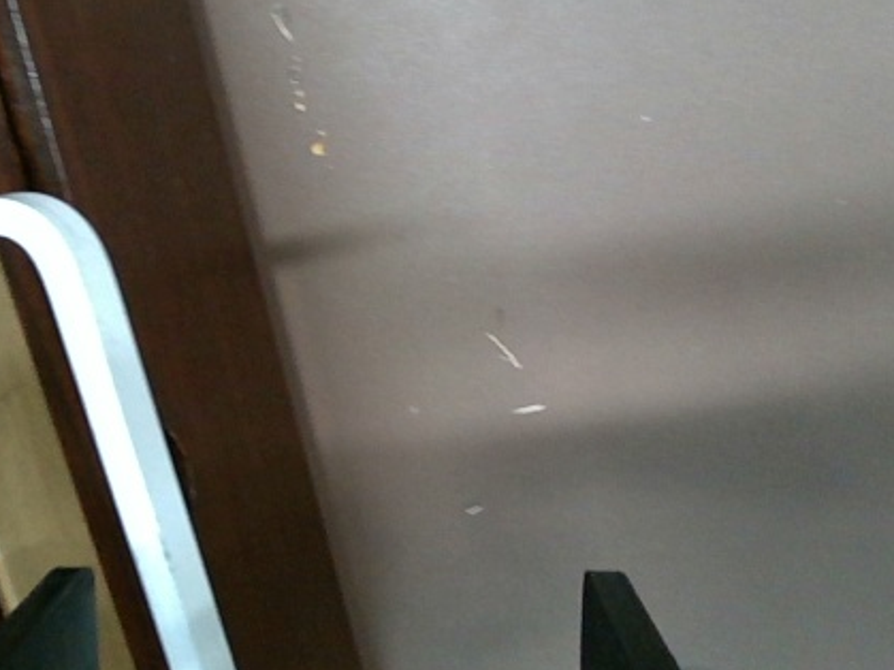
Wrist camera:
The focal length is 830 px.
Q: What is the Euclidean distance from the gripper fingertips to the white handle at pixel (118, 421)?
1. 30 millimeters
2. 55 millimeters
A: 2.
